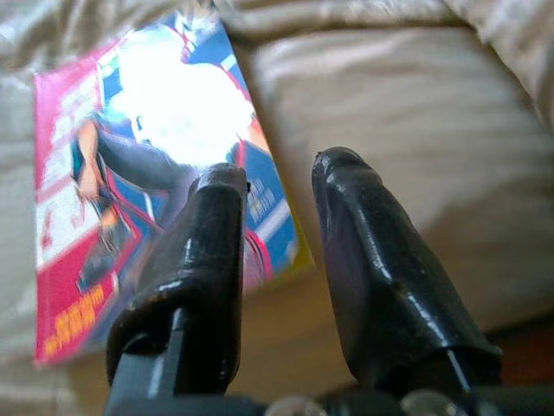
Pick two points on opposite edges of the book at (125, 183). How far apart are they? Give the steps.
True size: about 13.4 cm
Endpoints: (35, 217), (262, 132)
Size in pixels = sqrt((262 - 35)^2 + (217 - 132)^2) = 242 px
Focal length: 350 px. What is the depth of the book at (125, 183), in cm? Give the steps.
Depth = focal length * true size / size in pixels = 350 * 13.4 / 242 = 19.4 cm
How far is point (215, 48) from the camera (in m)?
0.222
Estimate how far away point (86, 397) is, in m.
0.161
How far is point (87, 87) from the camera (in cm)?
23.0
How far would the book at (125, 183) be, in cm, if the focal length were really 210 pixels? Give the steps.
Depth = focal length * true size / size in pixels = 210 * 13.4 / 242 = 11.6 cm
